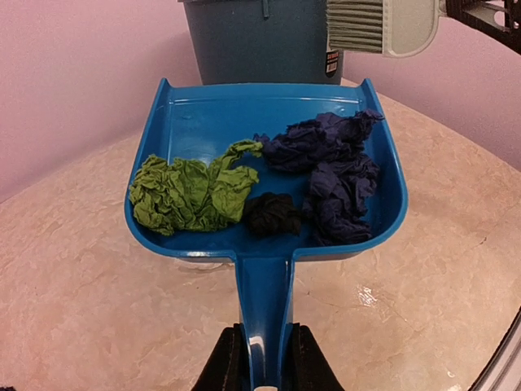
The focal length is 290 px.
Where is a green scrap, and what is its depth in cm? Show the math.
Position in the image: (189, 195)
Edge pixels: (130, 201), (258, 181)
Span in pixels = √((258 - 130)² + (201 - 181)²) = 130 px
Actual span ≈ 5.6 cm
Distance = focal length × actual span / span in pixels = 290 × 5.6 / 130 = 12.5 cm
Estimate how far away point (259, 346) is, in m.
0.082
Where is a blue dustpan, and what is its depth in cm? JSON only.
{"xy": [194, 122], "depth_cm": 15.2}
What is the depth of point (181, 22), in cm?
53.4
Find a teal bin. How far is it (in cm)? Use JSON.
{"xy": [248, 41], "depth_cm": 30.3}
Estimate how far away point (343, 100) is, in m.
0.155
